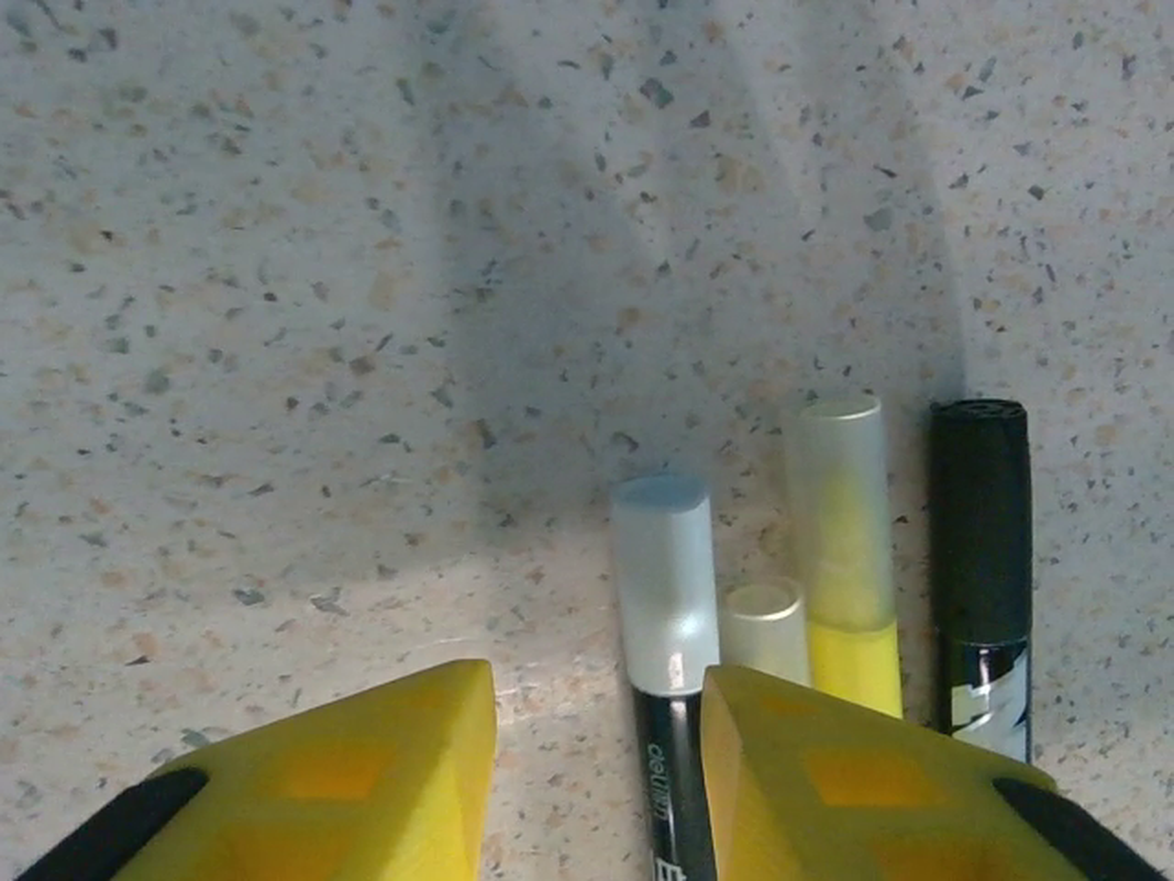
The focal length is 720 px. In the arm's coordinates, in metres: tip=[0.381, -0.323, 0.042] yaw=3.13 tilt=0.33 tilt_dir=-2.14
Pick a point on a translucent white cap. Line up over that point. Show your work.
Translucent white cap: pixel (663, 533)
Where the gripper would land: (568, 615)
Offset right in the image ≈ 0.012 m
Offset up in the image ≈ 0.018 m
Image right, in the arm's axes = (cos(yaw), sin(yaw)) = (cos(3.13), sin(3.13)) = (-1.000, 0.012)
Image up, in the arm's axes = (-sin(yaw), cos(yaw)) = (-0.012, -1.000)
Move = offset right · image right + offset up · image up = 0.012 · (-1.000, 0.012) + 0.018 · (-0.012, -1.000) = (-0.012, -0.018) m
New position = tip + move = (0.381, -0.323) + (-0.012, -0.018) = (0.369, -0.341) m
Length of the move = √((-0.012)² + (-0.018)²) = 0.022 m
Already lined up (within 0.02 m)? 0.022 ≥ 0.02, so no
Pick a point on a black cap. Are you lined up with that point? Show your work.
Black cap: pixel (980, 459)
Where the gripper would land: (568, 615)
Offset right in the image ≈ 0.063 m
Offset up in the image ≈ 0.028 m
Image right, in the arm's axes = (cos(yaw), sin(yaw)) = (cos(3.13), sin(3.13)) = (-1.000, 0.012)
Image up, in the arm's axes = (-sin(yaw), cos(yaw)) = (-0.012, -1.000)
Move = offset right · image right + offset up · image up = 0.063 · (-1.000, 0.012) + 0.028 · (-0.012, -1.000) = (-0.063, -0.027) m
New position = tip + move = (0.381, -0.323) + (-0.063, -0.027) = (0.318, -0.350) m
Length of the move = √((-0.063)² + (-0.027)²) = 0.069 m
Lined up (within 0.02 m)? 0.069 ≥ 0.02, so no
